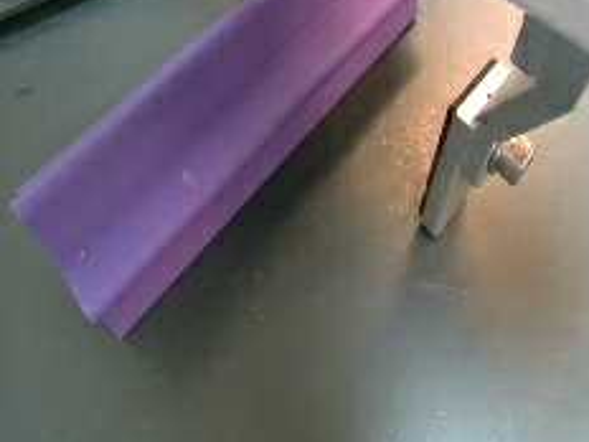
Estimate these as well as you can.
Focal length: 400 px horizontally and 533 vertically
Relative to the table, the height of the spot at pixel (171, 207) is 27 mm.
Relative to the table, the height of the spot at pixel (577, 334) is 0 mm.
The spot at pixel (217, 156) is 27 mm above the table.
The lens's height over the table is 114 mm.
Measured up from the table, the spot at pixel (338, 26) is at 26 mm.
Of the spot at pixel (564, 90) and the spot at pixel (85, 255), the spot at pixel (85, 255) is lower.
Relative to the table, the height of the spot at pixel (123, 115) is 41 mm.
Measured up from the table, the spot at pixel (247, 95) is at 27 mm.
